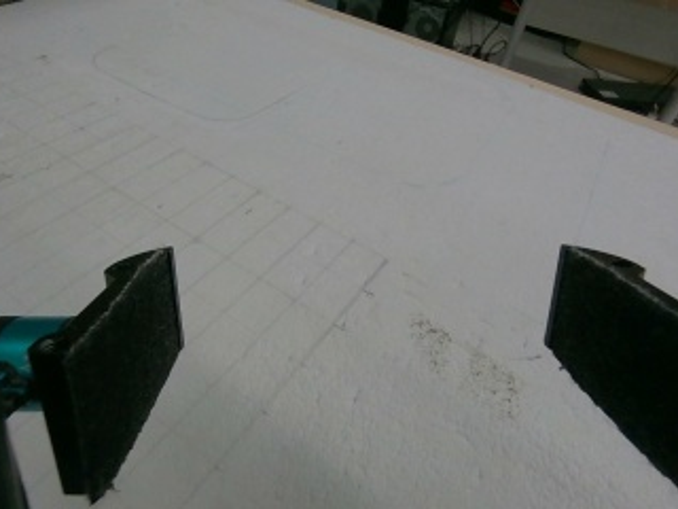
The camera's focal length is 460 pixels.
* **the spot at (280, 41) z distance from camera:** 0.392 m.
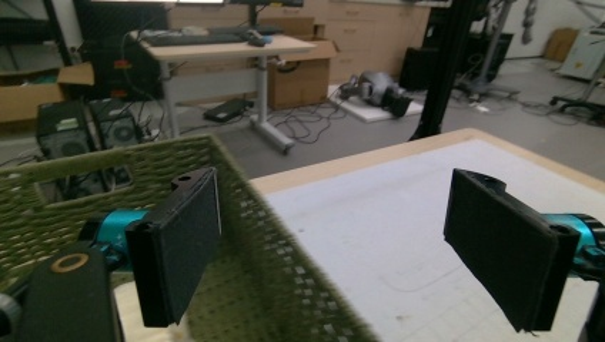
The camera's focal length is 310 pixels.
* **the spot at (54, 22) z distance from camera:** 2.240 m.
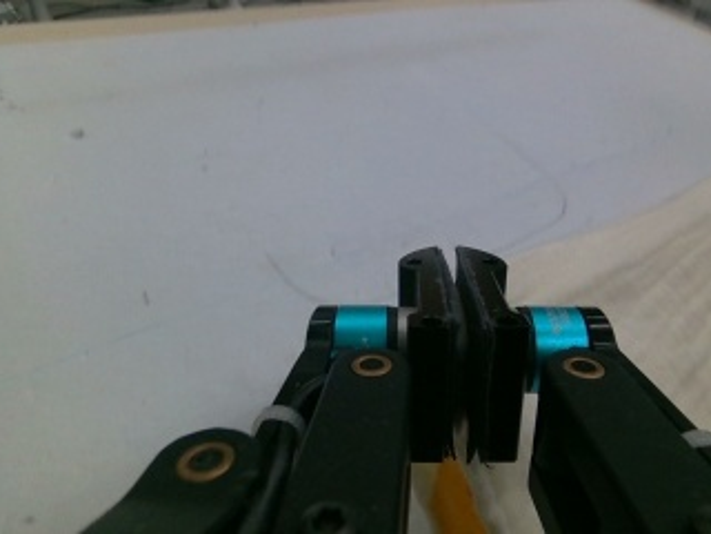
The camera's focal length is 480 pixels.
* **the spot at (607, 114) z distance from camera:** 0.290 m.
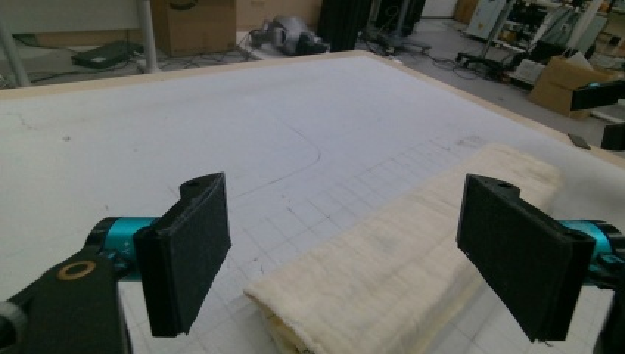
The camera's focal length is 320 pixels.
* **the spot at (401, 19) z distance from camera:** 3.330 m.
